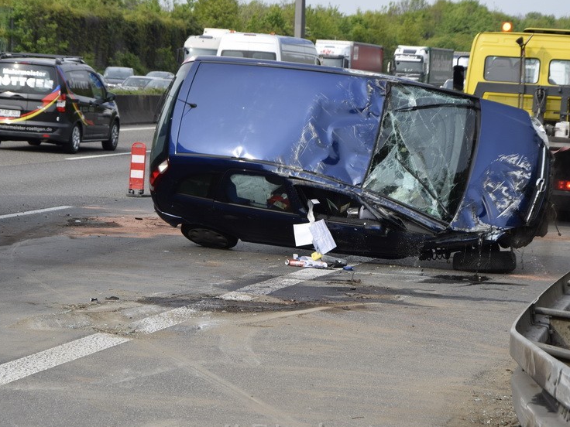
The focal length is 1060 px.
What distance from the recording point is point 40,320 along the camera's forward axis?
7294 millimetres

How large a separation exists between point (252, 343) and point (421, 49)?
55.6 meters

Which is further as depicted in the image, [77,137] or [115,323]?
[77,137]

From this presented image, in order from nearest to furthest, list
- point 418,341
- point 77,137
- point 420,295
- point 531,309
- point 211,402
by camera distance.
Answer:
point 531,309 < point 211,402 < point 418,341 < point 420,295 < point 77,137

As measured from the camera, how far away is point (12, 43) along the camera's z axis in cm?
5803

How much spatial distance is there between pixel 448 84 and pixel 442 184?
4274cm

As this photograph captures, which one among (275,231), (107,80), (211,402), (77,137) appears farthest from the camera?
(107,80)

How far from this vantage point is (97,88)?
24.0 metres

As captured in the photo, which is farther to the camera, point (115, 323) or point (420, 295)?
point (420, 295)

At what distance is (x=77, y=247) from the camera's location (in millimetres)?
10895

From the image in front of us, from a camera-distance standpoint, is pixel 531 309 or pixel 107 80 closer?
pixel 531 309

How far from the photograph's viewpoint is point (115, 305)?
7894 mm

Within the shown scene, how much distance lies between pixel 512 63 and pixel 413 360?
11426 mm

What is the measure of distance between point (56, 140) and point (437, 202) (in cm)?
1397

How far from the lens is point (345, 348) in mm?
6826

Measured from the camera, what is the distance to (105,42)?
219 feet

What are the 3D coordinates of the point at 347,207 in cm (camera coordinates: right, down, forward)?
(60, -6, 1020)

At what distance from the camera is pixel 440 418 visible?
5.42 meters

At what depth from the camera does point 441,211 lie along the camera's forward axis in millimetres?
10038

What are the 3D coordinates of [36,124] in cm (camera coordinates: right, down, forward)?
(-521, -186, 2221)

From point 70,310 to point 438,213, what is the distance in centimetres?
390

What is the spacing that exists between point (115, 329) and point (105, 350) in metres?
0.59

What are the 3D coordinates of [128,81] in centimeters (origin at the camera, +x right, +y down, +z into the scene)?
(-683, -578, 4624)
